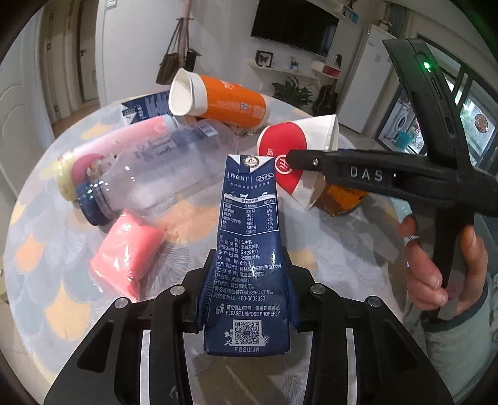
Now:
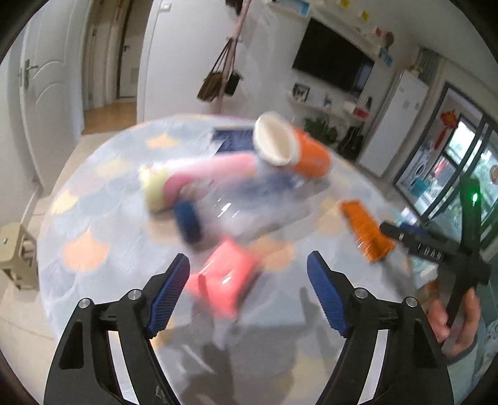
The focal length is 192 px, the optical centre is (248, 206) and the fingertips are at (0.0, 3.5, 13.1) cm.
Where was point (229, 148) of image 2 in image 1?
[145, 116]
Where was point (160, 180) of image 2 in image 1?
[69, 166]
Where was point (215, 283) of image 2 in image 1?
[109, 261]
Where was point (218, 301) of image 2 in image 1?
[113, 281]
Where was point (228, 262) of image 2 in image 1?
[122, 235]
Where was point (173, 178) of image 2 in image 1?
[78, 161]
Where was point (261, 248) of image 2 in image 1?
[174, 216]
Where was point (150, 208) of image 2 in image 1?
[69, 198]
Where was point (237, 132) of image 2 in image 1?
[150, 97]
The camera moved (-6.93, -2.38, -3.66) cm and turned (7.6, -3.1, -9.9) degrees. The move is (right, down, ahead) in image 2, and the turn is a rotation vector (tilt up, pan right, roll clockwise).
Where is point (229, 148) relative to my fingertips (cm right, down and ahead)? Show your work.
In image 1: (145, 116)
Lens distortion: too large to triangulate
Estimated depth ≈ 23.2 cm
Right of the camera ≈ -2.4 cm
Down from the camera ≈ -7.2 cm
From the fingertips = (right, down, depth) - fingertips = (-2.4, -7.2, 23.2) - (0.0, 3.5, 13.1) = (-2.4, -10.7, 10.1) cm
Between the fingers? no
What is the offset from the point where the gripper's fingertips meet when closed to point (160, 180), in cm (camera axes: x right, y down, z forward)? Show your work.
In image 1: (69, 166)
Lens distortion: too large to triangulate
Estimated depth ≈ 16.0 cm
Right of the camera ≈ -8.0 cm
Down from the camera ≈ -2.4 cm
From the fingertips = (right, down, depth) - fingertips = (-8.0, -2.4, 16.0) - (0.0, 3.5, 13.1) = (-8.0, -5.9, 2.9) cm
Between the fingers? no
